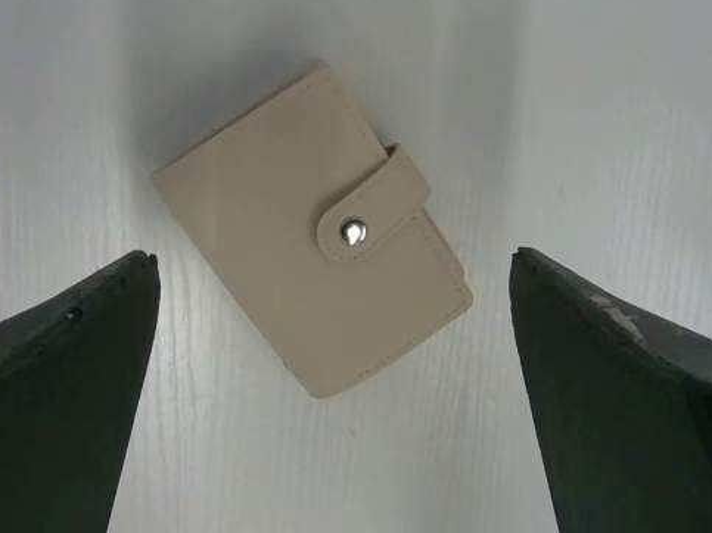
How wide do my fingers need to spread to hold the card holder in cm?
8.0
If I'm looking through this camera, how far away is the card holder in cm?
22.0
